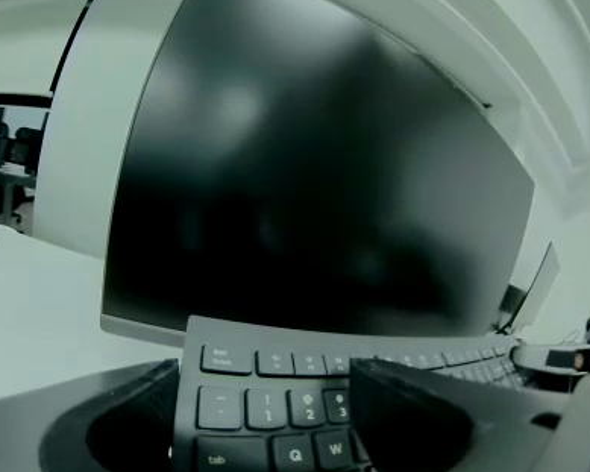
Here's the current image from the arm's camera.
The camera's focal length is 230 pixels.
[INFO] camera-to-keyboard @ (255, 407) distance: 73 mm
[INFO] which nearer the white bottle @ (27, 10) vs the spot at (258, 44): not visible
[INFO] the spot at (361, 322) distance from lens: 223 mm
